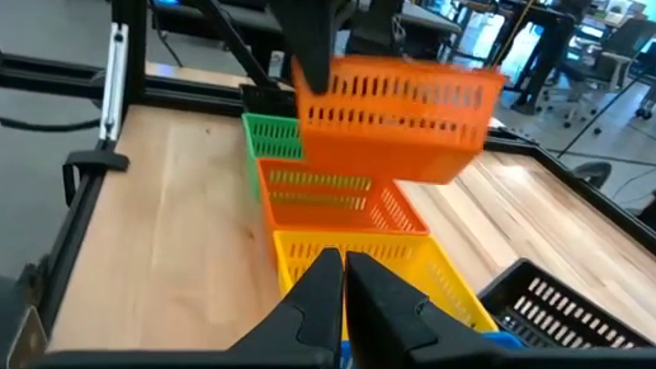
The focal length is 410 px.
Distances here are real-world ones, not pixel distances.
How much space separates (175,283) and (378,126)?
0.204 m

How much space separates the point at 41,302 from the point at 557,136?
398.8 cm

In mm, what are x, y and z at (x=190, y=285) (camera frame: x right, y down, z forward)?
(-113, 83, 330)

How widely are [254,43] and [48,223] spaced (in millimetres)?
979

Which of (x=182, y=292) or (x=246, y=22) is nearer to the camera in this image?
(x=182, y=292)

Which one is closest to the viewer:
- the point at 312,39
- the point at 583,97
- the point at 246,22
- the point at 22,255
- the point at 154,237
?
the point at 312,39

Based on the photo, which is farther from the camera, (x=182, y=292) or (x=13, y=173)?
(x=13, y=173)

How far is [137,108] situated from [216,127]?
111mm

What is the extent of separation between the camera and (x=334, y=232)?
34.3cm

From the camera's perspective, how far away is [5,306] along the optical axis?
0.713ft

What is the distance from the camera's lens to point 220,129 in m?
0.566

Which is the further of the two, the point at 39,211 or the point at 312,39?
the point at 39,211

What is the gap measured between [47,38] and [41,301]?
304.3 cm

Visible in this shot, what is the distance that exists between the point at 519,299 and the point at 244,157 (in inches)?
13.70

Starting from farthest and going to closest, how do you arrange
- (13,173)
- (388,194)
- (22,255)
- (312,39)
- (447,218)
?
(13,173) → (22,255) → (447,218) → (388,194) → (312,39)

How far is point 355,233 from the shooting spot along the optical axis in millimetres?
351

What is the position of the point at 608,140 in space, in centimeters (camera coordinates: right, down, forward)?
(257.5, -40.7, 388.2)

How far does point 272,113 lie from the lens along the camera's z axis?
58.2cm

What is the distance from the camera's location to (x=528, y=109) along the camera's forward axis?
4.002m

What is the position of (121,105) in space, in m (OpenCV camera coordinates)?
(-0.258, -0.098, 0.500)

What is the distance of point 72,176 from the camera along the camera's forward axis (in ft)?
1.399

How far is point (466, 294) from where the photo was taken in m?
0.322

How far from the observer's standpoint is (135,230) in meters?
0.367
